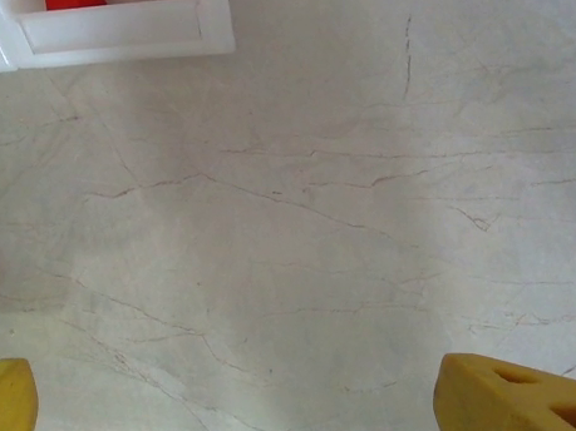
Need to know: does aligning with the red tray near x=119, y=31 require a leftward move of the jaws? (Y/N)
Answer: Y
Camera frame question: should the TCP go up or down to point at the red tray near x=119, y=31?
Answer: up
If we only count the gripper's forward direction, how far is the red tray near x=119, y=31 from the fingertips? (Unit: mm) Number only.
Answer: 185
